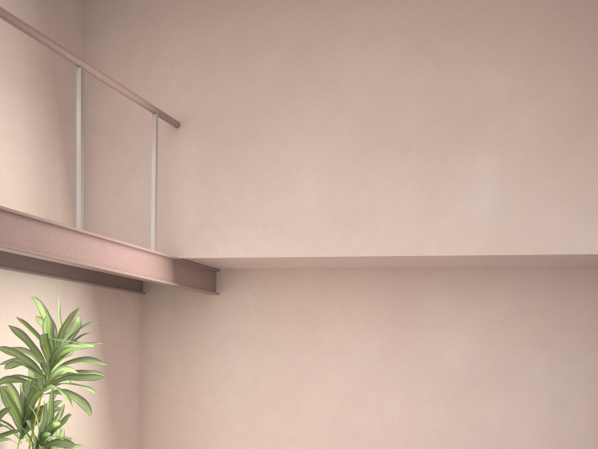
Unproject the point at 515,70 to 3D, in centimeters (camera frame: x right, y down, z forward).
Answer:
(136, -92, 529)

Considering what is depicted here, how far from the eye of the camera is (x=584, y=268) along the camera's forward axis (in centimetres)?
556

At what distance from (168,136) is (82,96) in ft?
3.95

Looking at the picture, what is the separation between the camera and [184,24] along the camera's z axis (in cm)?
614

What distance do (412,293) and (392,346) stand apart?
1.39 feet

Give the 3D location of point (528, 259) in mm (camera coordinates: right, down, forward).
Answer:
(1537, 233, 5267)

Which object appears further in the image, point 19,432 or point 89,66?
point 89,66

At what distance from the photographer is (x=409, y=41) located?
5.56 metres

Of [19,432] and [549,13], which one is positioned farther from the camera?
[549,13]

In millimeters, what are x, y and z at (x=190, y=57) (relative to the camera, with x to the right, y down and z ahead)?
(-777, -1138, 6084)

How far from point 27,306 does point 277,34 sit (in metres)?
2.54

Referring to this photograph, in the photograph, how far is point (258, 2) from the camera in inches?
235

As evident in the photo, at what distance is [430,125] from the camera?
213 inches

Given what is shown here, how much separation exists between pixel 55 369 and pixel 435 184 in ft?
8.89

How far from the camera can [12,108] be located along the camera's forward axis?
5527mm

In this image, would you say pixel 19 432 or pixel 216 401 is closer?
pixel 19 432

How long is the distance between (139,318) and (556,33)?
3787 mm

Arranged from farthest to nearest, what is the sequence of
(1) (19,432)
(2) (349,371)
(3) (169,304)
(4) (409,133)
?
(3) (169,304) > (2) (349,371) > (4) (409,133) > (1) (19,432)

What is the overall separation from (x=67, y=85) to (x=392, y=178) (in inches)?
99.0

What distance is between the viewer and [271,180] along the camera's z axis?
5.72 meters

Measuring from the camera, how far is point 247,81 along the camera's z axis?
590 cm

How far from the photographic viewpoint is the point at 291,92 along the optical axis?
5.78m

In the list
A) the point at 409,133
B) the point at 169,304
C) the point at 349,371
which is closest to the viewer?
the point at 409,133
